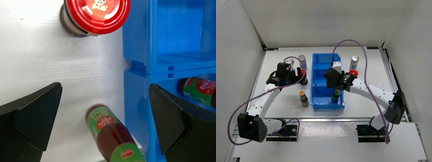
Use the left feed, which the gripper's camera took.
Input: How far to the left or right of where the gripper is pointing is the red-capped bottle at (95, 3)?
Output: 0.4 inches left
Input: What's the approach-axis offset to the red-capped bottle at (95, 3) from the fingertips?
Output: about 2.5 inches
